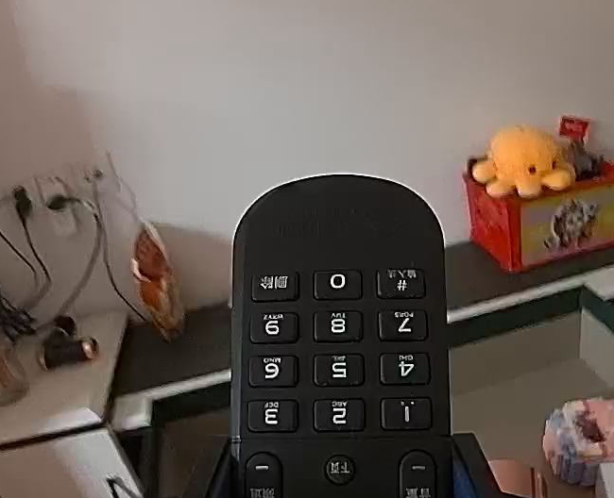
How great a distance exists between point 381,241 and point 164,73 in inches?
43.10

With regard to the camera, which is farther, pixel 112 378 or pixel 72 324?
pixel 72 324

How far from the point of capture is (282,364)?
0.109 m

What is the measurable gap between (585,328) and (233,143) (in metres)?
0.934

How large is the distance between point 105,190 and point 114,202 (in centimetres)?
3.3

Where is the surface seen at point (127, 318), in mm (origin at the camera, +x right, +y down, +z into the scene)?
(-392, 146, 1225)

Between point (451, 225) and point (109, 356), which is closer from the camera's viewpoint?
point (109, 356)

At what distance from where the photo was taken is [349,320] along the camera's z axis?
0.366ft

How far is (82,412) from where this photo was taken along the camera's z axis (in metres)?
0.923

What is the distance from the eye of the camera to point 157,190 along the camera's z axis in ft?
3.886

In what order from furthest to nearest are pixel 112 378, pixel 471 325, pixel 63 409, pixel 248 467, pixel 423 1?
pixel 423 1, pixel 112 378, pixel 63 409, pixel 471 325, pixel 248 467

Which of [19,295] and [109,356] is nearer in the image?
[109,356]

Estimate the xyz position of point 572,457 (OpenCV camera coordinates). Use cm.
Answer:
(13.3, 10.3, 25.6)

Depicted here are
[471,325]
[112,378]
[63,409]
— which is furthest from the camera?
[112,378]

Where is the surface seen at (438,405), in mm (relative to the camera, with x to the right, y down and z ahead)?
(25, 29, 106)

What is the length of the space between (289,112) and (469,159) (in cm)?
40.2

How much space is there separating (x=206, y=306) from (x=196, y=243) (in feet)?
0.460

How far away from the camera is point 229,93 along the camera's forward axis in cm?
114.2

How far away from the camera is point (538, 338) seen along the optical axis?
34.7 cm

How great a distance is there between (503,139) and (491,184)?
9.9 cm

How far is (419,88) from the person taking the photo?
1196 mm

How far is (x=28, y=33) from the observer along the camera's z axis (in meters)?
1.034

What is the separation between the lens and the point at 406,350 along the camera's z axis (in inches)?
4.31
